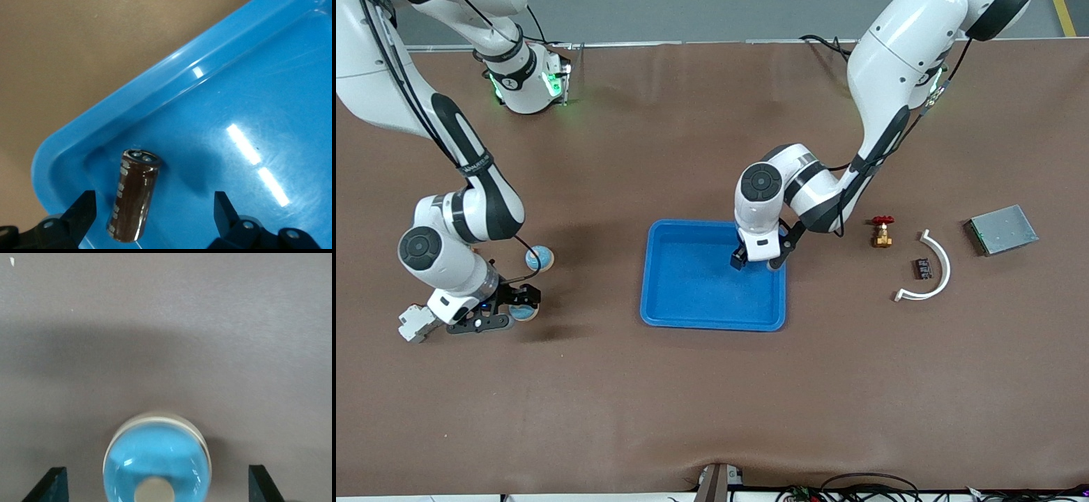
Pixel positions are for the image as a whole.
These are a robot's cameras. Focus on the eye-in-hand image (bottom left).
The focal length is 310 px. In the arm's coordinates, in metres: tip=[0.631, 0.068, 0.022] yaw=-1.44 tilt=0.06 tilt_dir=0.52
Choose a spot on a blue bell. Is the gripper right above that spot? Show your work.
Blue bell: pixel (157, 482)
Spot straight below the gripper: (157, 471)
Gap right in the picture ≈ 0.001 m
Gap up in the picture ≈ 0.000 m
Picture right, in the arm's axes = (cos(yaw), sin(yaw)) = (cos(-1.44), sin(-1.44)) = (0.130, -0.991)
Picture up, in the arm's axes = (-sin(yaw), cos(yaw)) = (0.991, 0.130)
Move = gap right · picture right + gap up · picture up = 0.001 · (0.130, -0.991) + 0.000 · (0.991, 0.130) = (0.000, -0.001) m
Target = tip + move = (0.631, 0.068) + (0.000, -0.001) = (0.631, 0.067) m
Length of the move = √(0.000² + (-0.001)²) = 0.001 m
Lined up (within 0.02 m)? 0.001 < 0.02, so yes
